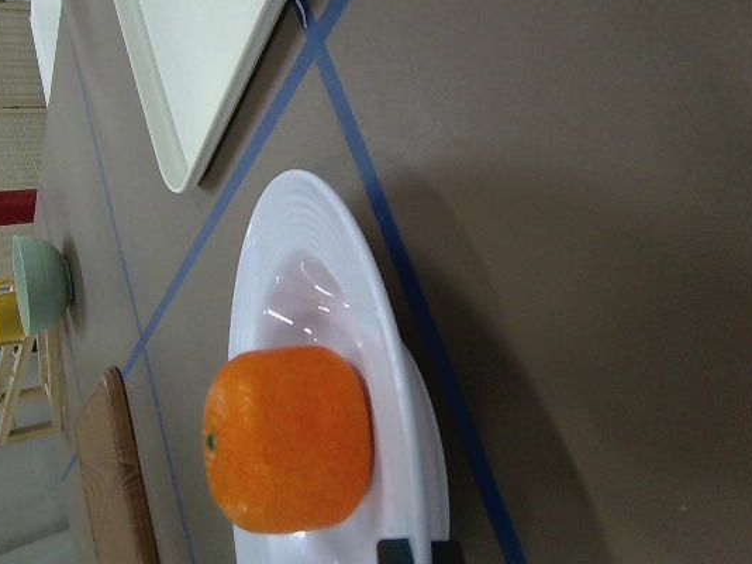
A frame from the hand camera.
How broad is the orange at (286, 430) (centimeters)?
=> Maybe 5.4 centimeters.
